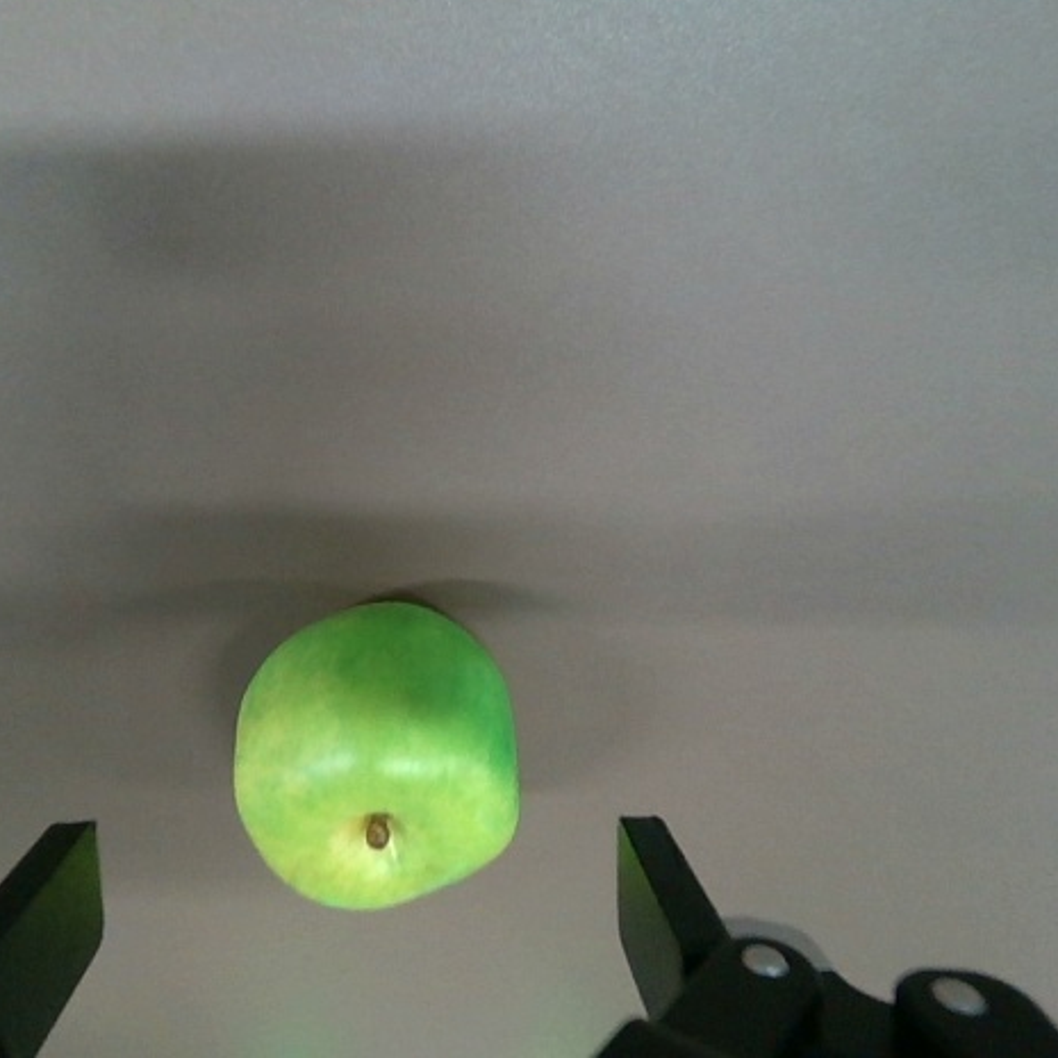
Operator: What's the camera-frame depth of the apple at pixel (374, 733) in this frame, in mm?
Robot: 216mm
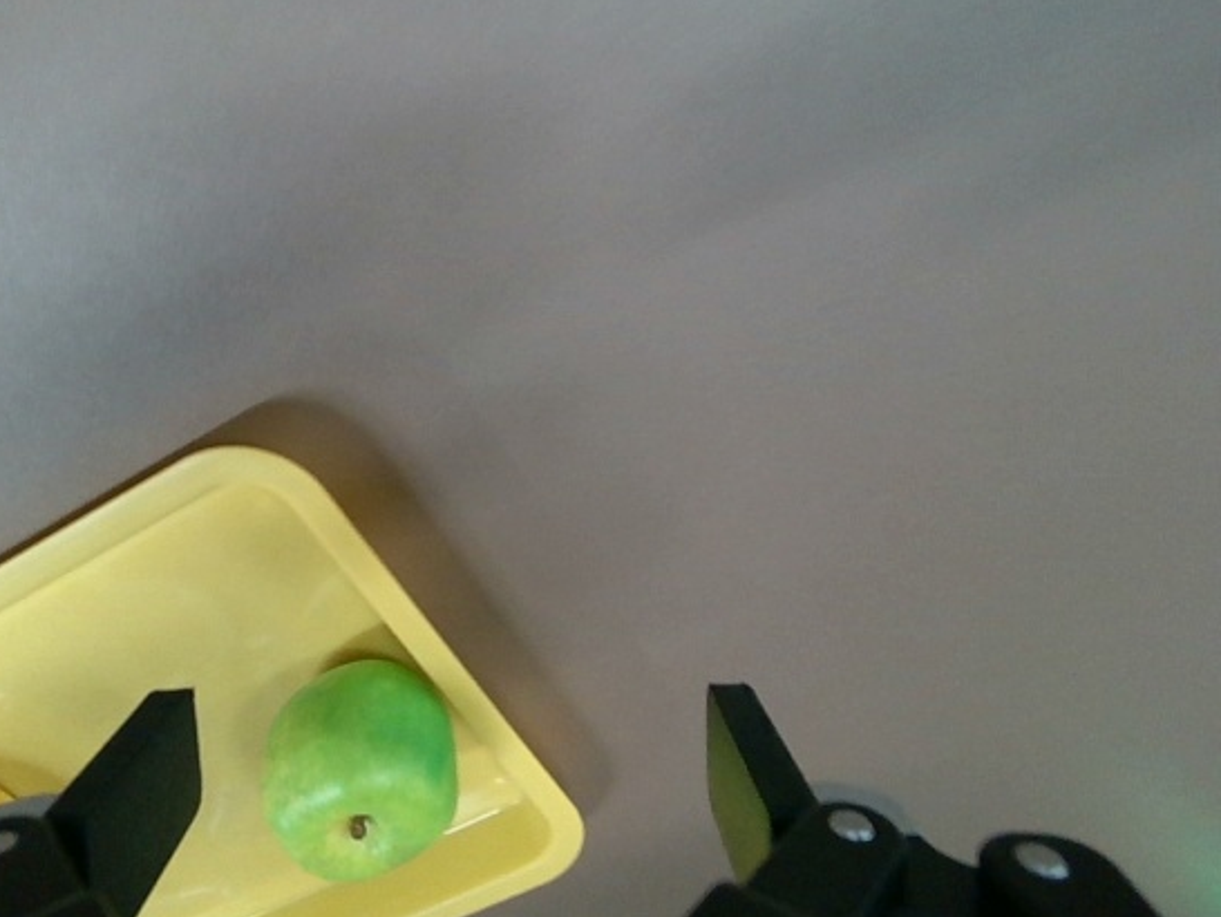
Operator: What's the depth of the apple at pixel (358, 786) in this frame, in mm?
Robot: 327mm
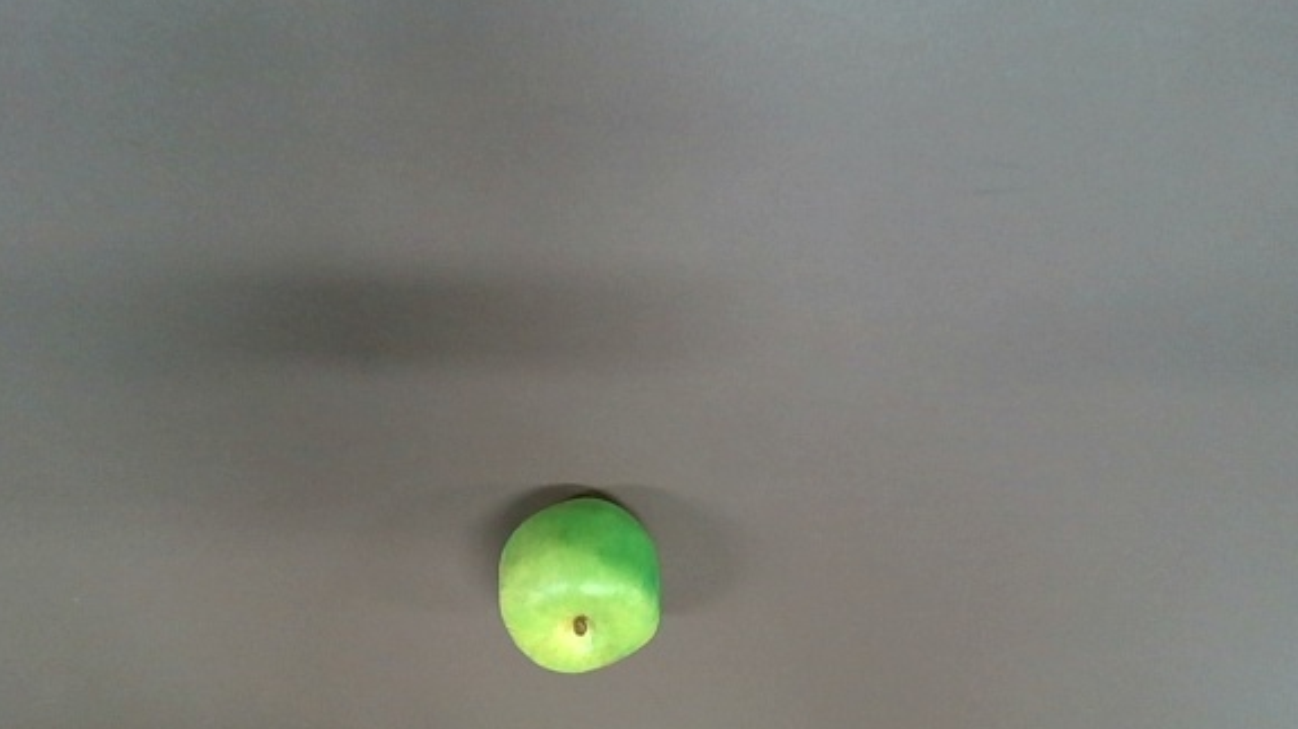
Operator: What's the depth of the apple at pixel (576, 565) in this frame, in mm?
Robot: 393mm
